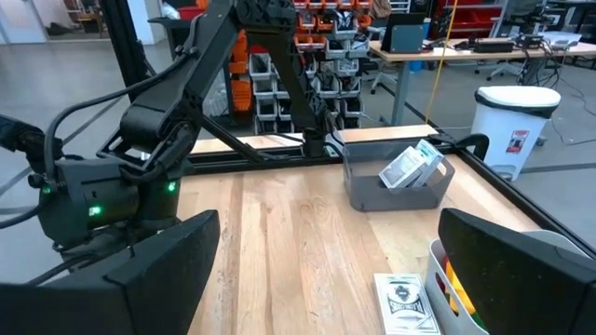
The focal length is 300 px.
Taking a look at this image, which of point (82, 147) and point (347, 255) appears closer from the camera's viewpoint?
point (347, 255)

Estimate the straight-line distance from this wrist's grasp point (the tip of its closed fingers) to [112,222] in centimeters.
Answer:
27.7

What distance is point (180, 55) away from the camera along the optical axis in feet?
1.193

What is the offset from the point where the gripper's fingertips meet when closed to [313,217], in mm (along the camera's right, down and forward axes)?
(16, 72, 465)

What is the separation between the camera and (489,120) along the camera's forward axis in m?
1.939

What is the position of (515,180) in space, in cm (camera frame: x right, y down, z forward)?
(154.9, 8.2, 214.2)

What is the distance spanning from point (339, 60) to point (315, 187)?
179.0 centimetres

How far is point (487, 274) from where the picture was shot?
3.25 inches

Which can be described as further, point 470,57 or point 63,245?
point 470,57

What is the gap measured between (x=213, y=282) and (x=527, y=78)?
123.28 inches

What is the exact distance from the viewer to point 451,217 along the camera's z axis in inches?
3.91

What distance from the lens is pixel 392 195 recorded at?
56.8 cm

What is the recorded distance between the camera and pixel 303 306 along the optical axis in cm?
41.5

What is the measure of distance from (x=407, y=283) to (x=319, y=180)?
31.0 centimetres

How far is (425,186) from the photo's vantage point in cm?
62.1

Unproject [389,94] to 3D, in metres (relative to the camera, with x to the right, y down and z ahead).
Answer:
(1.123, -0.934, 3.746)

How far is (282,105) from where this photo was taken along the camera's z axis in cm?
233.7

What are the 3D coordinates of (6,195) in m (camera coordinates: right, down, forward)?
(-1.981, 0.179, 2.023)

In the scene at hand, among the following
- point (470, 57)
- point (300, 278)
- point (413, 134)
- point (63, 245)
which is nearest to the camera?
point (63, 245)

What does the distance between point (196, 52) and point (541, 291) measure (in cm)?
37.8

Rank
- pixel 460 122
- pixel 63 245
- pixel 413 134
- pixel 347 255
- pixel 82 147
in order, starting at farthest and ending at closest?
pixel 460 122 > pixel 82 147 > pixel 413 134 > pixel 347 255 > pixel 63 245

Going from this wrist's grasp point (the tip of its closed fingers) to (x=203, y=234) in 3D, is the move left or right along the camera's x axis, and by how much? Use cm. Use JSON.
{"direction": "left", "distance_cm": 4.0}

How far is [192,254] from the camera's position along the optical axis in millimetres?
85

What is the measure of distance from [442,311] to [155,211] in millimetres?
368

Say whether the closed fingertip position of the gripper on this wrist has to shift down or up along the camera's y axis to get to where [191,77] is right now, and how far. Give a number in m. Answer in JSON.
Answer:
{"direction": "up", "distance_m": 0.125}

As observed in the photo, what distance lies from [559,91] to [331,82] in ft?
10.840

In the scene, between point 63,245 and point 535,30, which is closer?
point 63,245
